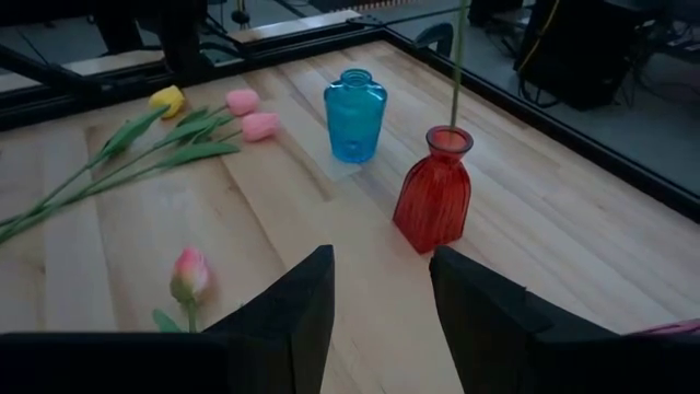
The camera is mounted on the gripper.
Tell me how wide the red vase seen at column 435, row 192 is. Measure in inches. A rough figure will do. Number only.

2

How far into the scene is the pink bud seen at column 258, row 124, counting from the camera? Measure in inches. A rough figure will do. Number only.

17

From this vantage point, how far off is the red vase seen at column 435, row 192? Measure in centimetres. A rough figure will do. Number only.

29

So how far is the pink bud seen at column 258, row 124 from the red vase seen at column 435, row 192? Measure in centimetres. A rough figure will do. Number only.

25

